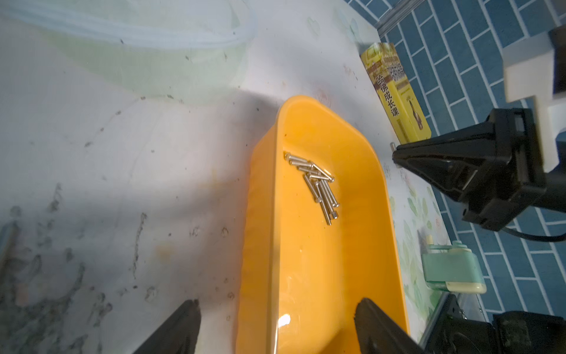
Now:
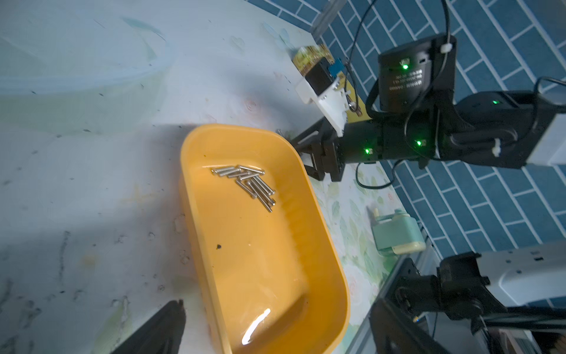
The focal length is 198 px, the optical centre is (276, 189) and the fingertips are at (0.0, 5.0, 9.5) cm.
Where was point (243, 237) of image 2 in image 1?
[297, 239]
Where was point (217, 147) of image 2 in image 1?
[298, 128]
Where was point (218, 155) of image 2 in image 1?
[295, 140]
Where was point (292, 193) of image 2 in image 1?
[359, 212]
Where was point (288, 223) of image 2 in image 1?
[344, 246]
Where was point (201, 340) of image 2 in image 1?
out of view
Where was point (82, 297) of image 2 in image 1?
[154, 295]
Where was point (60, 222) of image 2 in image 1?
[138, 201]
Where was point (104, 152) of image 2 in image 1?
[185, 125]
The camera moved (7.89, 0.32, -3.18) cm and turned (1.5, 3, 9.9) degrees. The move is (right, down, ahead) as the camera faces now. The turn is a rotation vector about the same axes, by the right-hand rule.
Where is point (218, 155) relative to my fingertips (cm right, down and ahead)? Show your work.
In image 1: (295, 140)
Lens distortion: small
Without the rotation = (295, 140) rotated by (-1.5, -3, -9.9) degrees = (276, 144)
Shift in x = 276 - 218 = 58 px
Pixels from centre = 276 - 276 = 0 px
Depth = (focal length * move right - pixels from centre * move ahead) / shift = (198 * 7.89 - 0 * (-3.18)) / 58 = (1562.22 - 0) / 58 = 1562.22 / 58 = 26.9 cm
Right of the camera: about -7.9 cm
Down from the camera: about -4.2 cm
Offset = (right, down, depth) - fingertips = (-7.9, -4.2, 26.9) - (0.0, 5.0, 9.5) = (-7.9, -9.2, 17.4) cm
Is that point where the fingertips would close? no
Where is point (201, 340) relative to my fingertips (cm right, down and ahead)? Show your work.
In image 1: out of view, so can't triangulate
Depth by eye: about 19.1 cm
Right of the camera: about -7.2 cm
Down from the camera: about 13.6 cm
Offset = (right, down, depth) - fingertips = (-7.2, 13.6, 19.1) - (0.0, 5.0, 9.5) = (-7.2, 8.6, 9.6) cm
Is that point where the fingertips would close? no
